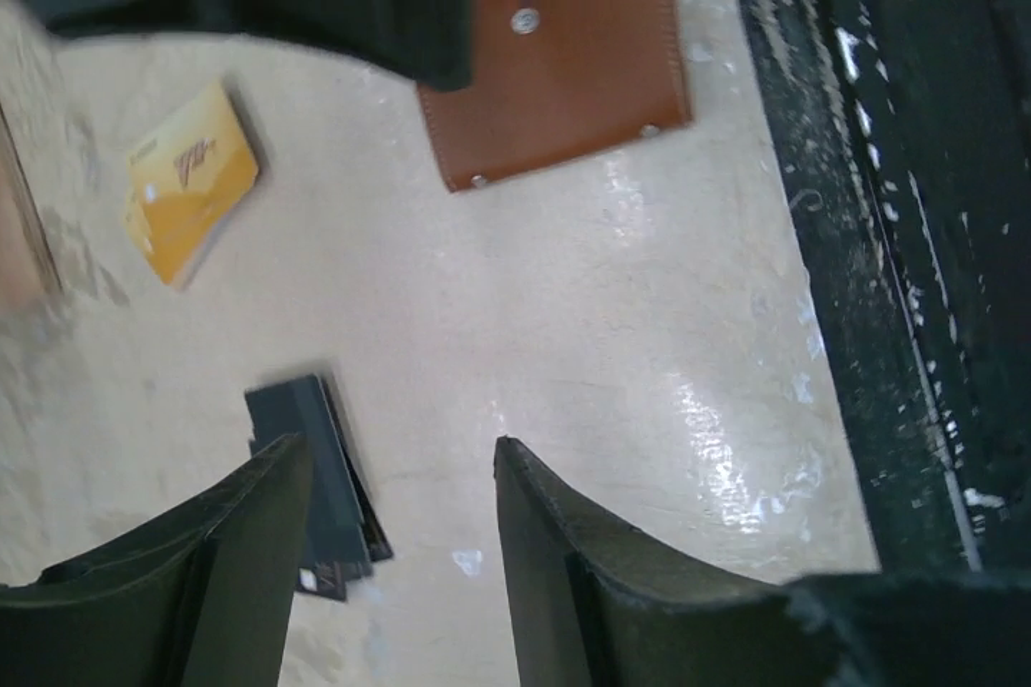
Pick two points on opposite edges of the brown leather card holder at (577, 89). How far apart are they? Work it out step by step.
Actual span ~ 10.4 cm
Opposite edges: (423, 109), (677, 35)
Span in the image = sqrt((677 - 423)**2 + (109 - 35)**2) = 265 px
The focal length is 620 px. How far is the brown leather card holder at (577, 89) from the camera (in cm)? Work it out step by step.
Depth = focal length * actual span / span in the image = 620 * 10.4 / 265 = 24.3 cm
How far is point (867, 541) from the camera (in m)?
0.245
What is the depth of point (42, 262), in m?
0.407
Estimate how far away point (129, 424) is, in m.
0.412
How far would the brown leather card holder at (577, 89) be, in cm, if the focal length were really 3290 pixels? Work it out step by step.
Depth = focal length * actual span / span in the image = 3290 * 10.4 / 265 = 129.1 cm
